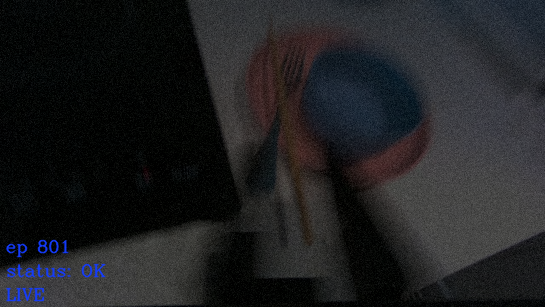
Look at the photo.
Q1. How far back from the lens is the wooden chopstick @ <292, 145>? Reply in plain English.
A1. The wooden chopstick @ <292, 145> sits 24.8 cm from the camera.

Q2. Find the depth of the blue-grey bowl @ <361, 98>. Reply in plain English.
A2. The depth of the blue-grey bowl @ <361, 98> is 29.8 cm.

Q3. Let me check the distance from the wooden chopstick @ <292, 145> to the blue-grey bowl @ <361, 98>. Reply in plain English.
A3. Measured point to point, the wooden chopstick @ <292, 145> and the blue-grey bowl @ <361, 98> are 10.8 cm apart.

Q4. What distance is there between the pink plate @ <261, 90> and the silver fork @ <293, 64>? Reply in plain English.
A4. The distance of the pink plate @ <261, 90> from the silver fork @ <293, 64> is about 4.8 cm.

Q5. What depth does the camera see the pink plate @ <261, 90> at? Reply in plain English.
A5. Seen from the camera, the pink plate @ <261, 90> lies at a depth of 28.0 cm.

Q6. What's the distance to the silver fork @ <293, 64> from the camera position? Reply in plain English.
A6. Relative to the camera, the silver fork @ <293, 64> sits at a depth of 29.5 cm.

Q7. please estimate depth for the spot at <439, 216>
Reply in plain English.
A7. Looking through the camera, the spot at <439, 216> is about 27.0 cm away.

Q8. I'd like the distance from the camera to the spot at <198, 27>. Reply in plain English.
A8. Seen from the camera, the spot at <198, 27> lies at a depth of 33.2 cm.

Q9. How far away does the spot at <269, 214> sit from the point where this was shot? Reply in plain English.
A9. The spot at <269, 214> lies at roughly 23.7 cm from the camera.

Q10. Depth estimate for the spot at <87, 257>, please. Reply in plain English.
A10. The distance from the camera to the spot at <87, 257> is 19.6 cm.

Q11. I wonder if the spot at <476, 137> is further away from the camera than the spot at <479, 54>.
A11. No

